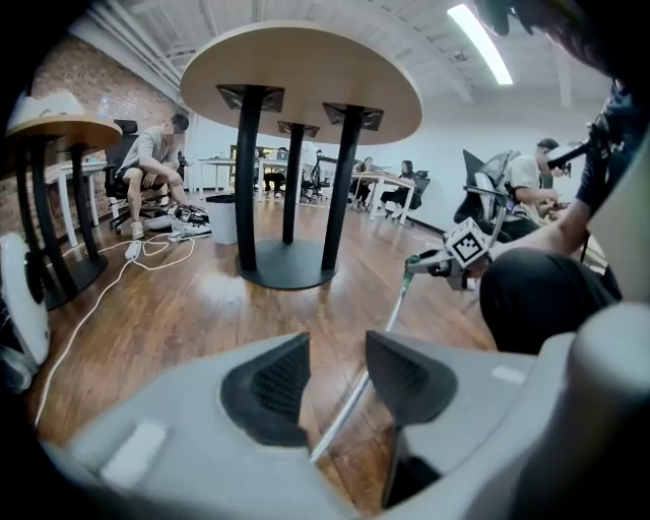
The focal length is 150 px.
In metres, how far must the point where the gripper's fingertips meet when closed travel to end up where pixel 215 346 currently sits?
0.43

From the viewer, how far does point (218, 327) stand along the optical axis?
0.38m

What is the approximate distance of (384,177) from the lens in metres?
2.05

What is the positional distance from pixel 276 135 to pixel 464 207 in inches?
54.71

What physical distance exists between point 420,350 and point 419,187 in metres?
3.47

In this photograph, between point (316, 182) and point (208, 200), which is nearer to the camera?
point (208, 200)

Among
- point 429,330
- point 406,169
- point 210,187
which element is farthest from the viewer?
point 210,187

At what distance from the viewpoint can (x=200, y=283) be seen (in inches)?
20.15

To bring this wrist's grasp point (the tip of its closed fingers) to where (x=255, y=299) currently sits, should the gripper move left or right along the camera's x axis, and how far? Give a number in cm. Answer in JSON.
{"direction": "left", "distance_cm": 28.4}

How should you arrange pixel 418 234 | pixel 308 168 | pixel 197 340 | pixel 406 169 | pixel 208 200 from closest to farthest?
pixel 197 340 → pixel 208 200 → pixel 418 234 → pixel 406 169 → pixel 308 168

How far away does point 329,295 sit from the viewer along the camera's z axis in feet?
2.00

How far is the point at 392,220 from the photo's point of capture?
2674 mm

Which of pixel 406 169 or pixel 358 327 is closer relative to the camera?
pixel 358 327

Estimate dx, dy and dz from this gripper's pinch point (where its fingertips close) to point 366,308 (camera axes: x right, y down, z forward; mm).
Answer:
(128, 143, 457)

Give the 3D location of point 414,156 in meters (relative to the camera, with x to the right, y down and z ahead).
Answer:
(1.920, -2.310, 2.864)

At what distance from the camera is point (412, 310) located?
22.83 inches

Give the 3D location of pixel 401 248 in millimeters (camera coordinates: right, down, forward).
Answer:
(637, -84, 1301)

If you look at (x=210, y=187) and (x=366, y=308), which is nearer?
(x=366, y=308)

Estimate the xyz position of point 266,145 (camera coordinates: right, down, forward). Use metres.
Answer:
(-1.759, -3.071, 3.451)

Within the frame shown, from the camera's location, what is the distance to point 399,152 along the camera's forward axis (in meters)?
3.24

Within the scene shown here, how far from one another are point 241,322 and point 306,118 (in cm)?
87.5

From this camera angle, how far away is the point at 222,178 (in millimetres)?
3473

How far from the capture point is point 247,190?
50.2 centimetres

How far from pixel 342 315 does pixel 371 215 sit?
6.865ft

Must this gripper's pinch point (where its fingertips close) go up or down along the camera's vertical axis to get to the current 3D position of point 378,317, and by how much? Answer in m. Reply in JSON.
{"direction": "down", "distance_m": 0.168}

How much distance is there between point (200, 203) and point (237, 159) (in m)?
2.35

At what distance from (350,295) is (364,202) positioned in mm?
3178
